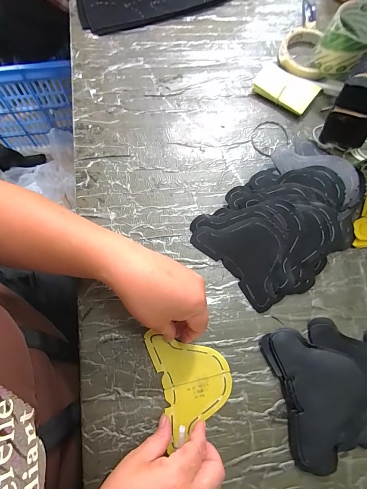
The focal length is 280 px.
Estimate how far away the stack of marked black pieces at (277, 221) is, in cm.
36.2
